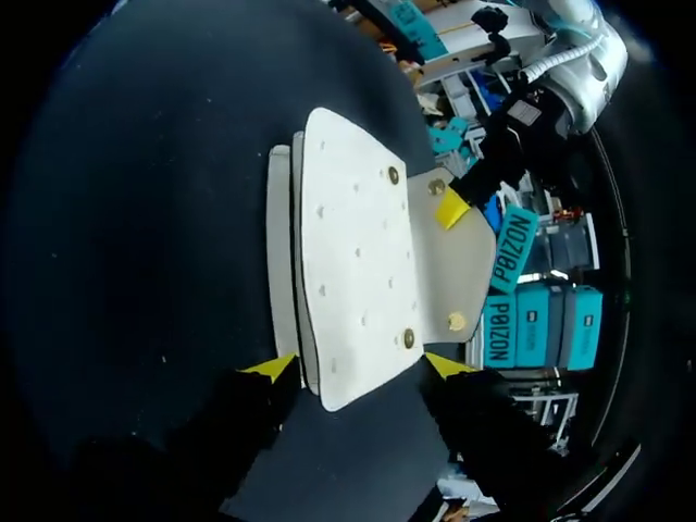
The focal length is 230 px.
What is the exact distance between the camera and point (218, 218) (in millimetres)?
128

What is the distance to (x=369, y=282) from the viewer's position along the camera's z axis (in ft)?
0.511

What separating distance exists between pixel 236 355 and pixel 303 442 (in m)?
0.103

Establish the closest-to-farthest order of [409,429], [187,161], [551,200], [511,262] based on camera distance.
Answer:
[187,161] → [409,429] → [511,262] → [551,200]

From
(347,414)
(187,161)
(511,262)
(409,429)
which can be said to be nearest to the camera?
(187,161)

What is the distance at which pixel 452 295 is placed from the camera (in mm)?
214

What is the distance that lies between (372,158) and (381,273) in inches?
3.67

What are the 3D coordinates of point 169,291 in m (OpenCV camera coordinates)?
(-0.111, 0.012, 0.100)

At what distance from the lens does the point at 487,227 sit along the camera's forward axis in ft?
0.624

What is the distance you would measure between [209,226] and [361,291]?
109 mm

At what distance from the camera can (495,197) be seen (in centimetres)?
83.3

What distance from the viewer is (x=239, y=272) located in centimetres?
13.9

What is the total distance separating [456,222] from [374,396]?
0.691ft

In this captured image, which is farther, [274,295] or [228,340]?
[274,295]

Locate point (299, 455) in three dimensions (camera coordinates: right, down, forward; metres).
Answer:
(-0.053, 0.162, 0.150)

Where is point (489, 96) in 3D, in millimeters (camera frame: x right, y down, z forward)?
(1693, -2275, 2003)

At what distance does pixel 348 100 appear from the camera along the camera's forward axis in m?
0.253

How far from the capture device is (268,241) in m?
0.156

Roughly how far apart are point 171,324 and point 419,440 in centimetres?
42.3

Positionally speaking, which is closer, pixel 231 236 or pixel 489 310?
pixel 231 236

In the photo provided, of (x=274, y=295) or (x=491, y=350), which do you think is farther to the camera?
(x=491, y=350)

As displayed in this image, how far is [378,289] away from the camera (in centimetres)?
16.4

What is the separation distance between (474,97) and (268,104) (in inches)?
134.13
